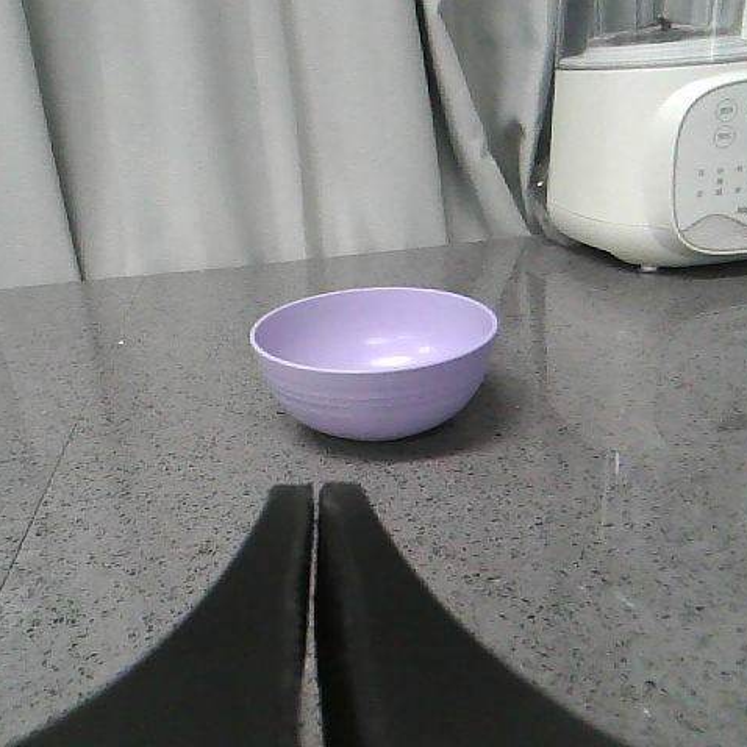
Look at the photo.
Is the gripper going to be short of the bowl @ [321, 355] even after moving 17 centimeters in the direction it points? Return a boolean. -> true
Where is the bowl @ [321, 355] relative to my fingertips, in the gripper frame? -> 0.5 centimeters right, 10.5 centimeters down, 34.1 centimeters forward
